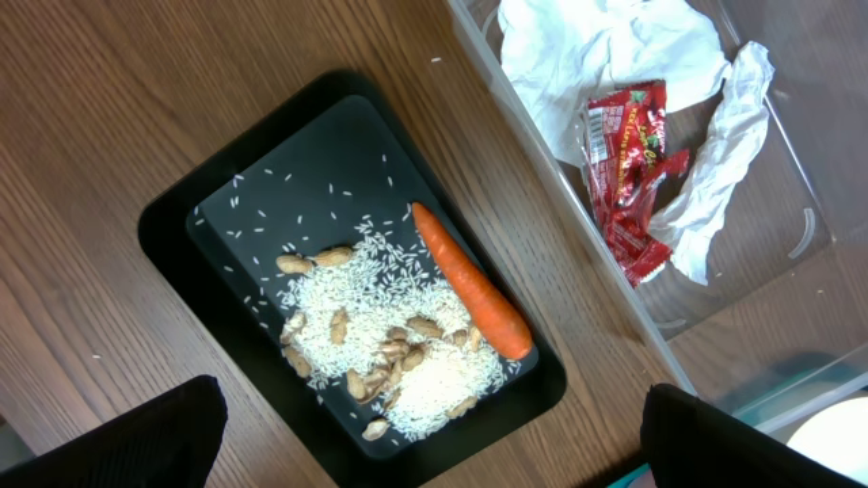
Measured from the fingertips, the carrot at pixel column 498, row 320 is 22.1 centimetres away.
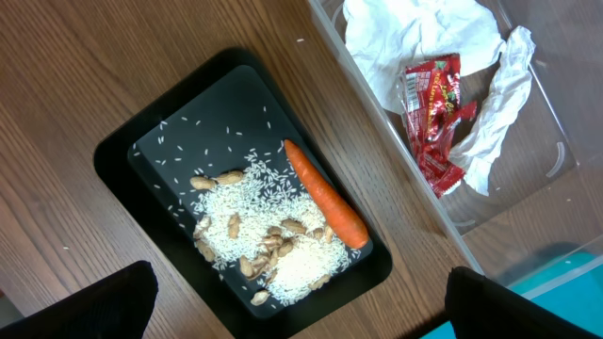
Measured from the fingertips, the red wrapper at pixel column 436, row 113 is 25.4 centimetres away.
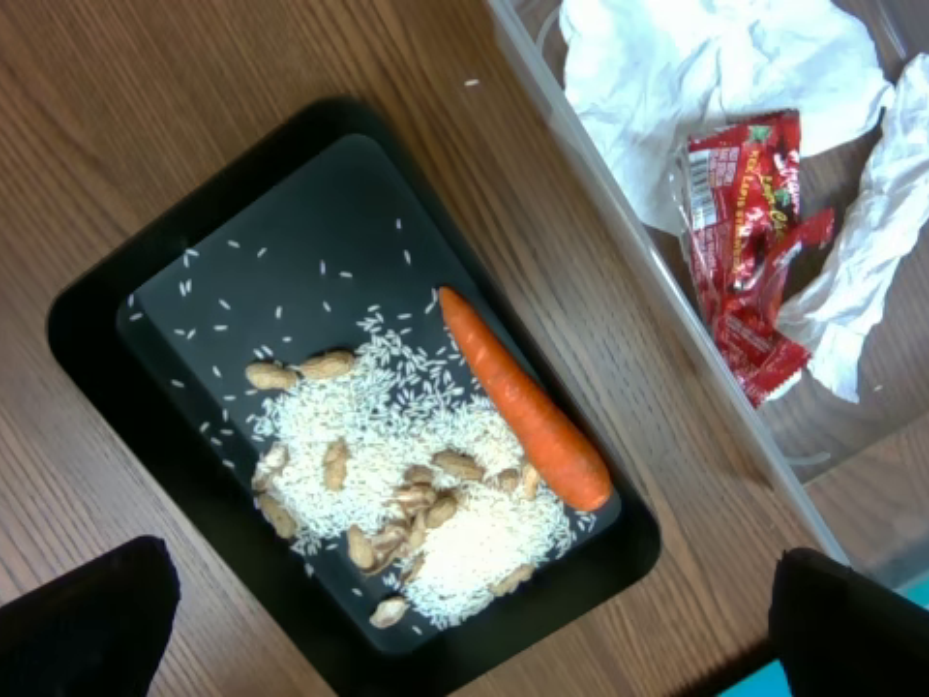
Measured from the fingertips, the red wrapper at pixel column 751, row 233 is 25.4 centimetres away.
